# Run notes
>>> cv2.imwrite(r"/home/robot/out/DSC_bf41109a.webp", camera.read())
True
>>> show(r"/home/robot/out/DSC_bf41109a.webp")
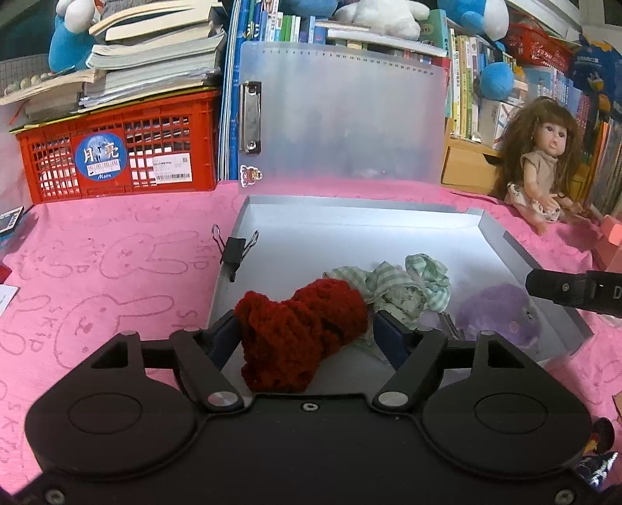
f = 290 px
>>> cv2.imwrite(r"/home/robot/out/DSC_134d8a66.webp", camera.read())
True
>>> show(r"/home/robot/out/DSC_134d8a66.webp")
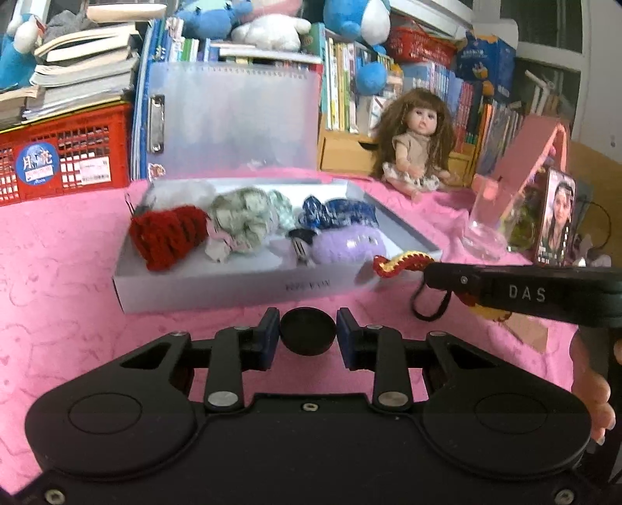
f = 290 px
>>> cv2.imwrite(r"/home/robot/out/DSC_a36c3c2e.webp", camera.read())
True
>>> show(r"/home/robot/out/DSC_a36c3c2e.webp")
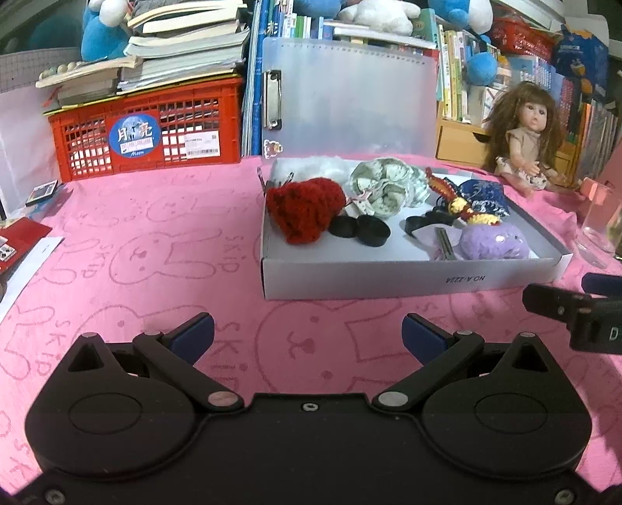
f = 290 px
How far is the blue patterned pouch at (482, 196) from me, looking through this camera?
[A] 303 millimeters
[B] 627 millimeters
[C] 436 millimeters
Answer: A
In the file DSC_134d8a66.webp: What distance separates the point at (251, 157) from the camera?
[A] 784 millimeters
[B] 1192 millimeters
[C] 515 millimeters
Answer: C
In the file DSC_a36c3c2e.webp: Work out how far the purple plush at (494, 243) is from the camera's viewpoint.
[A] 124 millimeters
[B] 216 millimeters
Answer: B
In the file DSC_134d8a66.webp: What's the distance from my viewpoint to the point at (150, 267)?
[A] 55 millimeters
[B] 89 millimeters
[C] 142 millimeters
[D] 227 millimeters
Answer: D
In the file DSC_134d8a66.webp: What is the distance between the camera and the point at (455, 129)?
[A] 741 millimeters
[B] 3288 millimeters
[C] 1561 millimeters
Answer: A
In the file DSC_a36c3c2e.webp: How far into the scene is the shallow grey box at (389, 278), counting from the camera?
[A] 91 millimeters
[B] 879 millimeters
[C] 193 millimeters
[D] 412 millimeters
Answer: C
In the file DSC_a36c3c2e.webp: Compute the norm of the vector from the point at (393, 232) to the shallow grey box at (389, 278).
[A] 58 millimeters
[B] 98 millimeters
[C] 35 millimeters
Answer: B
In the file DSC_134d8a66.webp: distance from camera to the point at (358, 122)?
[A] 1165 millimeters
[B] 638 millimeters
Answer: B
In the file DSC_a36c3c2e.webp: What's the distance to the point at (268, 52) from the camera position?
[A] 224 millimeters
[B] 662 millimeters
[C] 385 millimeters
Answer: C
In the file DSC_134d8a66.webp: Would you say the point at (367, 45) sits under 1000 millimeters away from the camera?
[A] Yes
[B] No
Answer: A
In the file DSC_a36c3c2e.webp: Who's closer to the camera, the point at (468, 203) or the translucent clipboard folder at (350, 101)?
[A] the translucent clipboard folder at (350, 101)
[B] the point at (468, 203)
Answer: B
